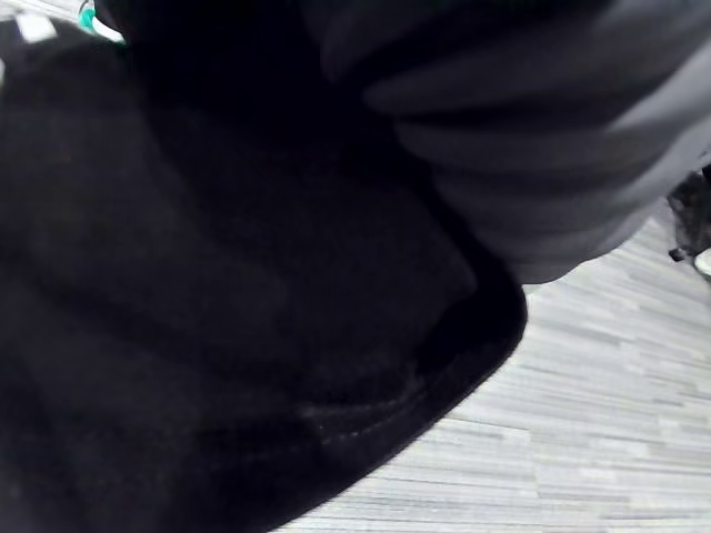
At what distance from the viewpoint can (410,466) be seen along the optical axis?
0.62 meters

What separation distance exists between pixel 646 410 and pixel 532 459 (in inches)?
17.80

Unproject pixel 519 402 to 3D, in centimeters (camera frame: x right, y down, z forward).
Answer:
(35.8, 28.7, 78.1)

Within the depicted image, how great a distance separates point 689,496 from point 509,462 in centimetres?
57.3

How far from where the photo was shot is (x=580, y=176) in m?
0.07

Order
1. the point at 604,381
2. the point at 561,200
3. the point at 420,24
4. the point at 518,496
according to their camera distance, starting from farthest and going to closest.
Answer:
the point at 604,381
the point at 518,496
the point at 561,200
the point at 420,24

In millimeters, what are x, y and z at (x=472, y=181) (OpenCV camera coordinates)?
(24, -21, 74)

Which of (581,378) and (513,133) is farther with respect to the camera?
(581,378)

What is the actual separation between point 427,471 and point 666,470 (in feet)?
2.31

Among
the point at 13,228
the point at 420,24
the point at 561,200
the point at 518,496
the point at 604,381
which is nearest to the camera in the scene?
the point at 420,24

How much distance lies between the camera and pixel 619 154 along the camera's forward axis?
63 mm

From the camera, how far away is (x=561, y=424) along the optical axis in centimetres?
79.6

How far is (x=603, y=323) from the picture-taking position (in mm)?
1011

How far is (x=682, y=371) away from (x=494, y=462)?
0.82 meters

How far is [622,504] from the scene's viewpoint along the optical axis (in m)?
0.76

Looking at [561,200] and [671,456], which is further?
[671,456]

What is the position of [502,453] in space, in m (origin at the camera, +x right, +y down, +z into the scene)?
(0.289, 0.366, 0.705)

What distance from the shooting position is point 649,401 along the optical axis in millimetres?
936

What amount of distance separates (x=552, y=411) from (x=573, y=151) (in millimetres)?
911

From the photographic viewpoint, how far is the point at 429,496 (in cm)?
60.8

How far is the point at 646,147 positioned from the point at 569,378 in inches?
38.49

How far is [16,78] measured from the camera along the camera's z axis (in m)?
0.13
